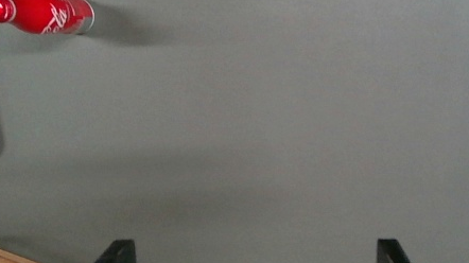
In the pointing direction, the distance still to close between the jaws and the coke bottle is thirty-one centimetres.
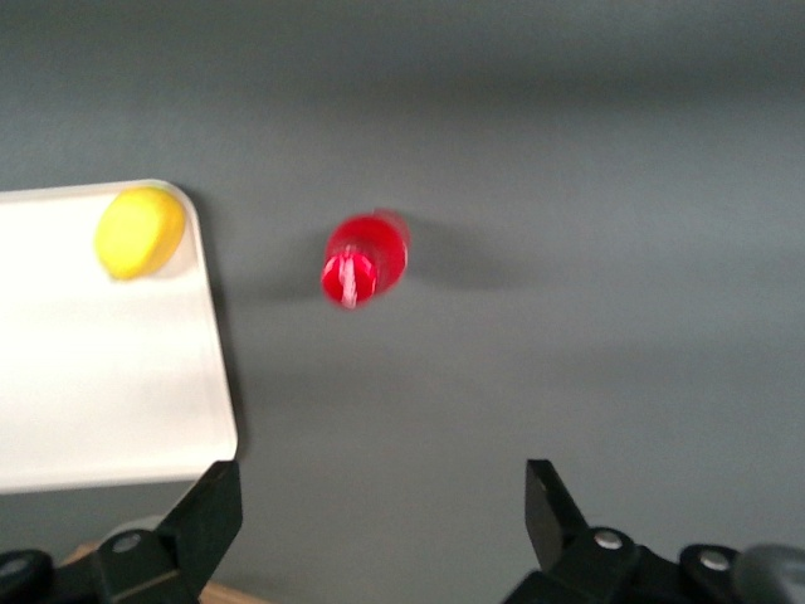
In the pointing direction, the distance still to close between the jaws and the yellow fruit is twenty centimetres.
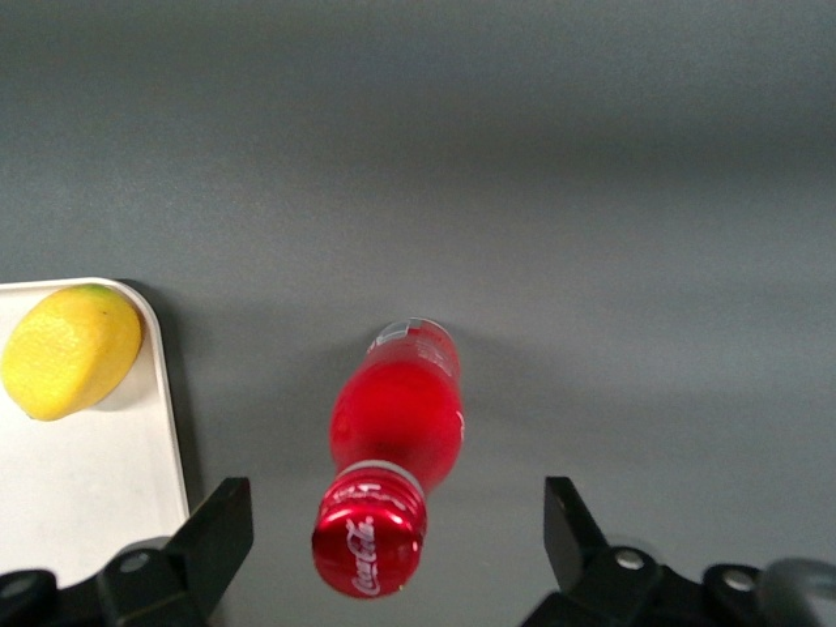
In the pointing direction, the distance still to close between the jaws and the yellow fruit is nine centimetres.
